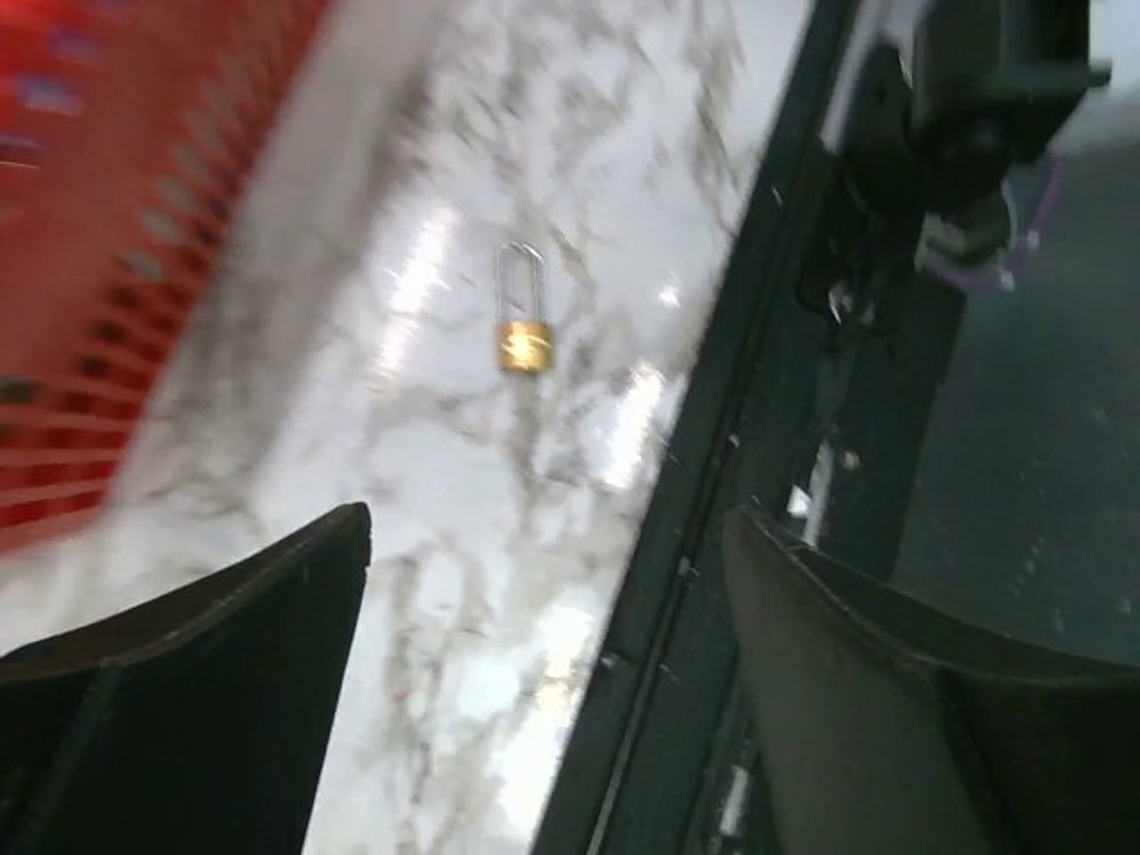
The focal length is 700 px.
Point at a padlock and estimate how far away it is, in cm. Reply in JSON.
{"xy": [528, 337], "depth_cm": 38.5}
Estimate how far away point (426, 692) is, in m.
0.36
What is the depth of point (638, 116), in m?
0.43
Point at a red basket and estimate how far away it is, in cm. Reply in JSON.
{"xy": [139, 105], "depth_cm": 22.3}
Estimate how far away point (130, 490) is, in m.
0.35
